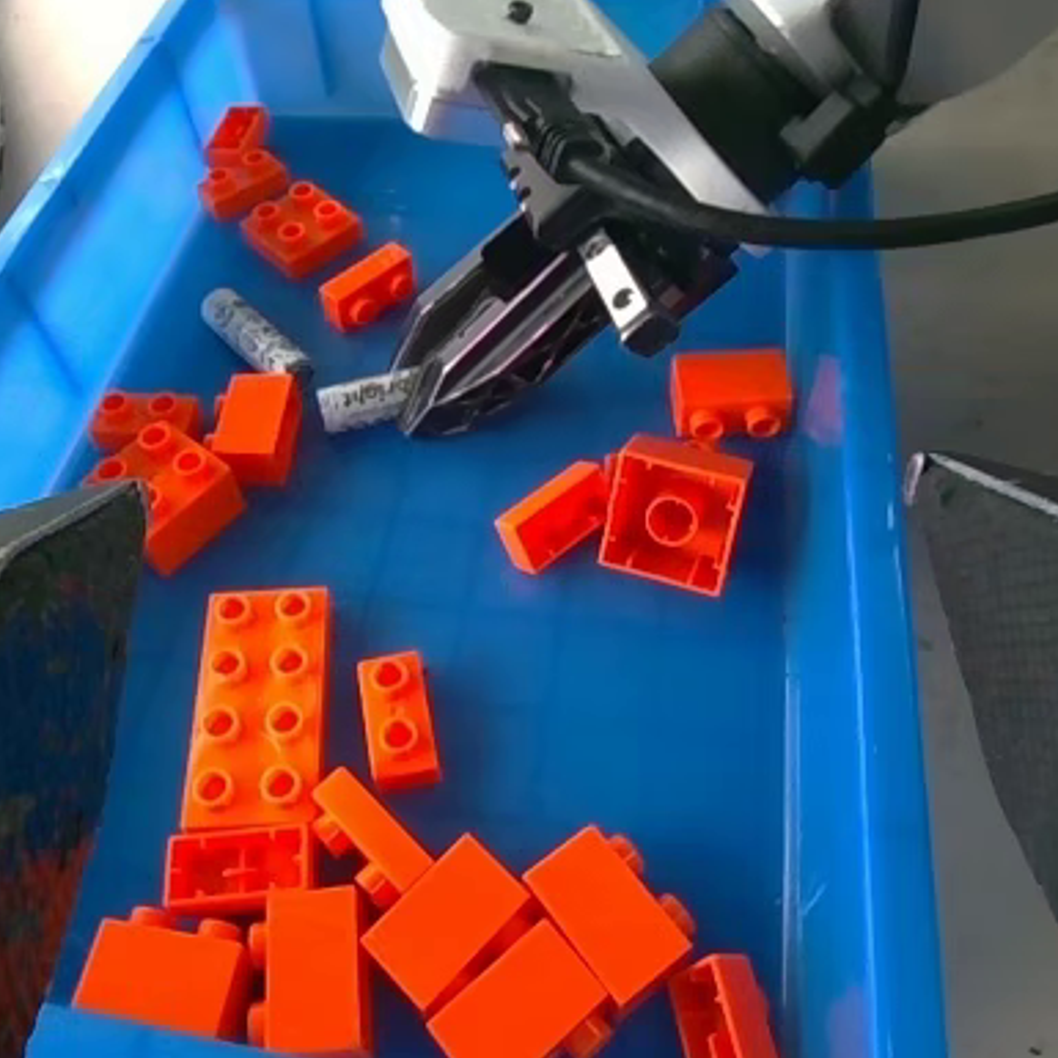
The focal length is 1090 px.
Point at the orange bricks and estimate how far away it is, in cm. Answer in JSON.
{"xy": [265, 702], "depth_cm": 24.9}
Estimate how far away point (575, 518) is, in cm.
27.0
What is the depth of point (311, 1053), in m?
0.195
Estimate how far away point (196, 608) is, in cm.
27.8
